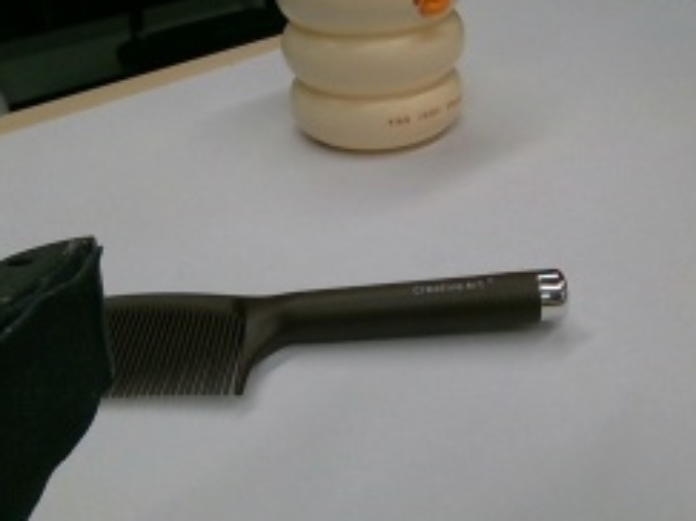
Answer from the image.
Q: distance from camera to the spot at (422, 38) (millimeters)? Roughly is fine.
A: approx. 313 millimetres
Q: Depth estimate for the spot at (468, 98), please. Give it in millimeters. Roughly is fine.
A: approx. 406 millimetres
Q: how far away is the spot at (27, 470) from the camera in this shot
Give it in millimeters. Roughly is fine.
A: approx. 73 millimetres
Q: How far from the spot at (445, 287) is the spot at (187, 181) (millimeters)? Roughly is fine.
A: approx. 176 millimetres
Q: Tell me the distance from the viewpoint to the spot at (12, 236). Give it in millimeters. Roughly is fine.
A: approx. 304 millimetres
